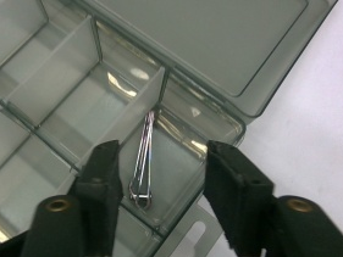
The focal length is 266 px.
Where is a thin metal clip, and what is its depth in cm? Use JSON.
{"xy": [145, 165], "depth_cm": 16.0}
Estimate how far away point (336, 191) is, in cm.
15.8
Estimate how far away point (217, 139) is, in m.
0.164
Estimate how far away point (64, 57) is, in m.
0.138
